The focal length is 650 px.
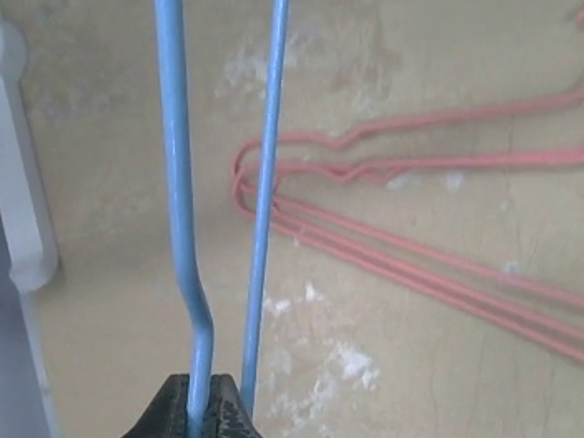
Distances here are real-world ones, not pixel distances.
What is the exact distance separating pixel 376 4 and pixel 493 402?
26.2 centimetres

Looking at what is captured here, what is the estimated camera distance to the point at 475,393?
402 mm

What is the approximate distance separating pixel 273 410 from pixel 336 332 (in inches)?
2.73

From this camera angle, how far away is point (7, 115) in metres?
0.476

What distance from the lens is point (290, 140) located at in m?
0.444

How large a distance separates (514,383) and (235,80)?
269 millimetres

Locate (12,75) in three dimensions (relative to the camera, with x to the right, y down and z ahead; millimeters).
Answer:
(-214, -109, 489)

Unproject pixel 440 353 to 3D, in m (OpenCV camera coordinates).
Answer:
(0.092, 0.085, 0.409)

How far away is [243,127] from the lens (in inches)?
17.78

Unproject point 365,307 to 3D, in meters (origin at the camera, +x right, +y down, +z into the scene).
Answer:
(0.047, 0.058, 0.422)

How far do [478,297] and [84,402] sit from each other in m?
0.290

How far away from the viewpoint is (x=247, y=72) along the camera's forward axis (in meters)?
0.455

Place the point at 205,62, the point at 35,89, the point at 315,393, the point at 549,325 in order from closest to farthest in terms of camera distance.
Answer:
the point at 549,325
the point at 315,393
the point at 205,62
the point at 35,89

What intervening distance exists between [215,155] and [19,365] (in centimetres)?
23.1

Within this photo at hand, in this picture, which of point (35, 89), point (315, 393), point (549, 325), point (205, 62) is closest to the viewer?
point (549, 325)

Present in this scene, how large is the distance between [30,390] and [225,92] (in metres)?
0.275

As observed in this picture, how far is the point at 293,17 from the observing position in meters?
0.450

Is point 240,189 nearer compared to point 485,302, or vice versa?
point 485,302

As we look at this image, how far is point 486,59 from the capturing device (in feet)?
1.370

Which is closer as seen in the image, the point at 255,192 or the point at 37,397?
the point at 255,192

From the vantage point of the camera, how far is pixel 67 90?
19.22 inches

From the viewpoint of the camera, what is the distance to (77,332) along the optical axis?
0.471 m
